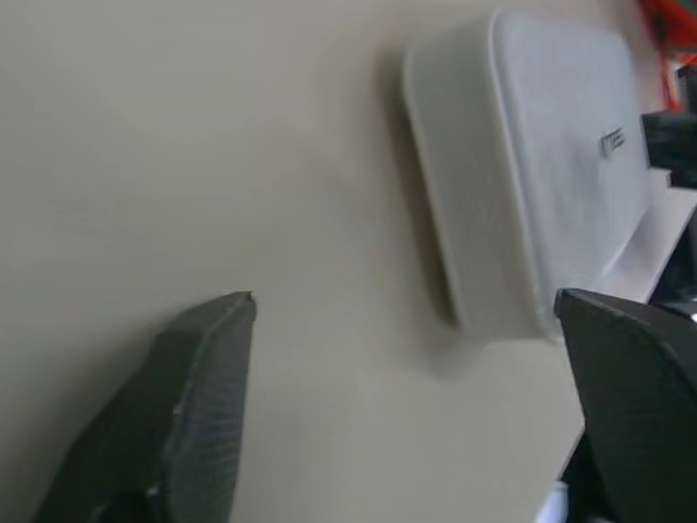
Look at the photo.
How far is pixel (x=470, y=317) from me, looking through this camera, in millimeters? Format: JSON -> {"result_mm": 151}
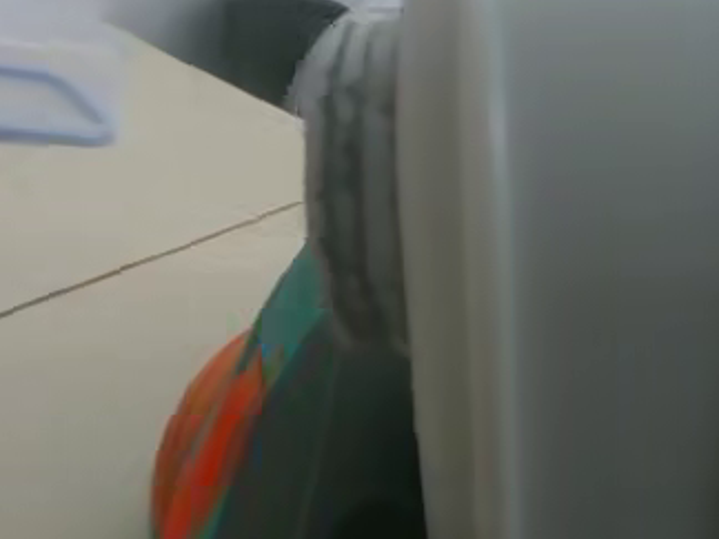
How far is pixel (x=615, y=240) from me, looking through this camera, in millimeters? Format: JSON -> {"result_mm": 59}
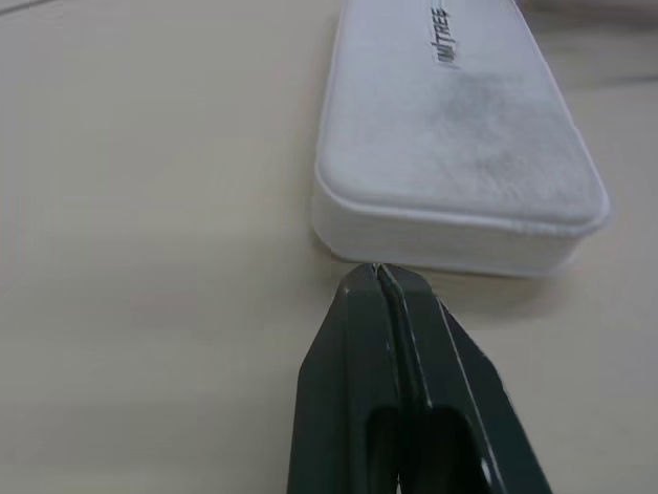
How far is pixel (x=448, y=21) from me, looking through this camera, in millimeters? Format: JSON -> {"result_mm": 161}
